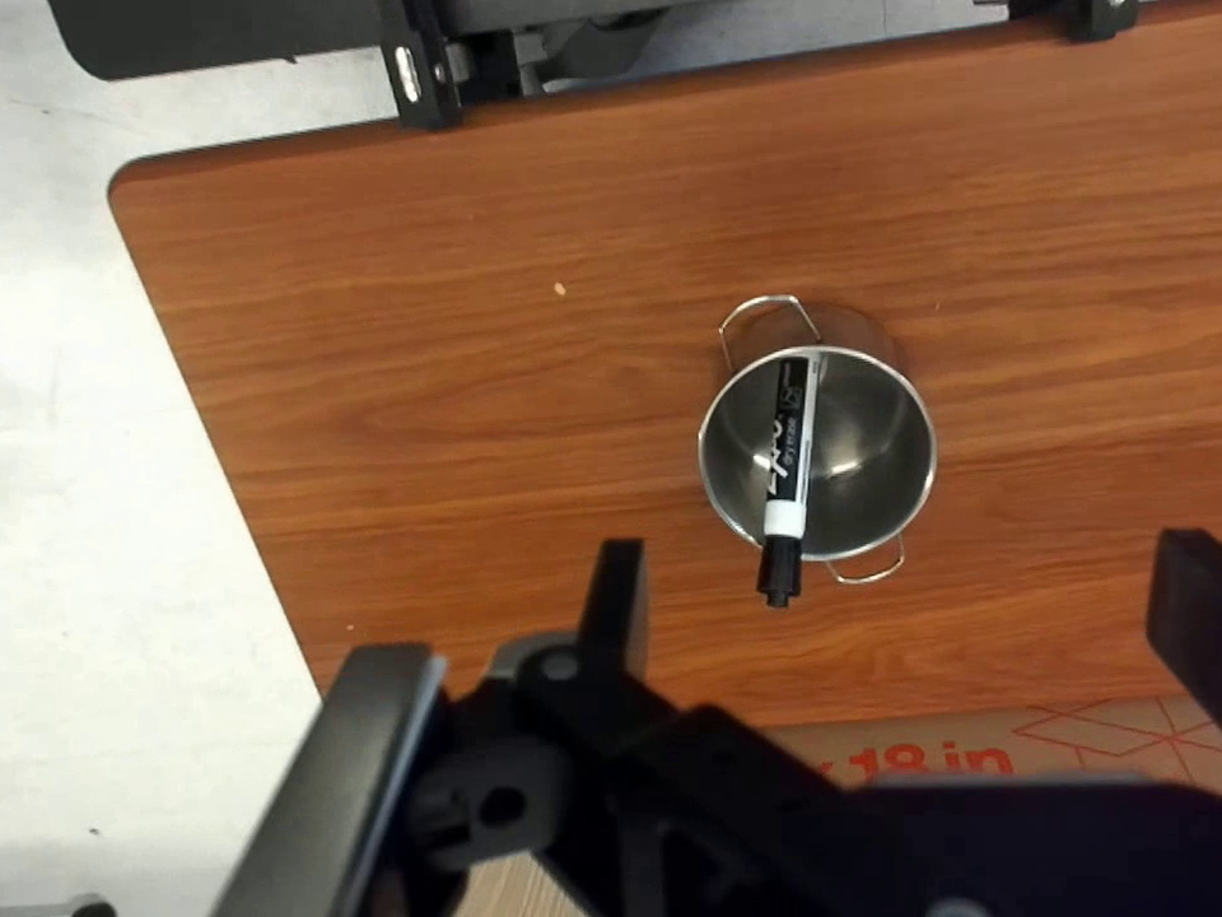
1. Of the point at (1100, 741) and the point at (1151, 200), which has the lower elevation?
the point at (1151, 200)
